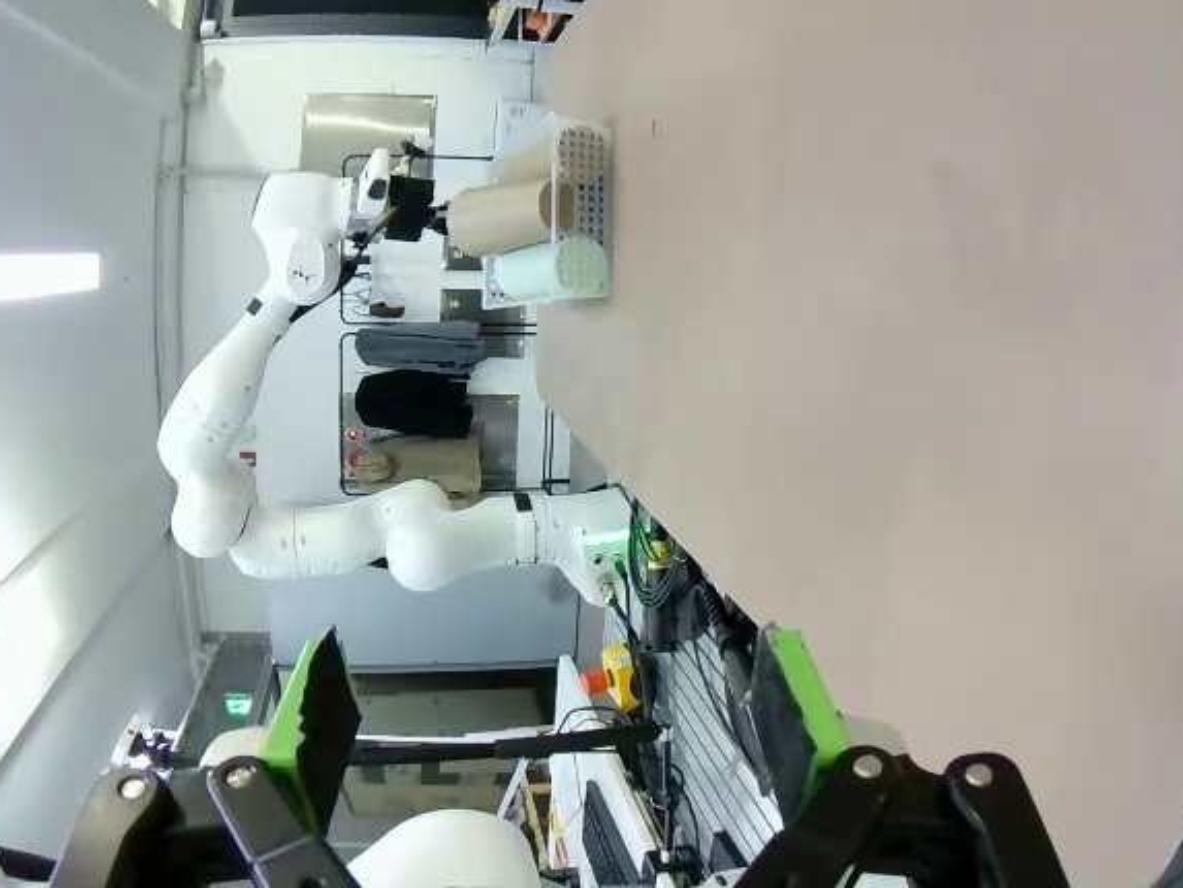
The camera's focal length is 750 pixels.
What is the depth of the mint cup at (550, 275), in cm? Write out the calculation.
Actual span ≈ 6.1 cm
Edge pixels: (549, 241), (552, 297)
Apparent span = √((552 − 549)² + (297 − 241)²) = 56 px
Depth = focal length × actual span ÷ apparent span = 750 × 6.1 ÷ 56 = 81.7 cm
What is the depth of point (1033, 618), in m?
0.23
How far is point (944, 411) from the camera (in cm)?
29.2
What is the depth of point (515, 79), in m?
3.99
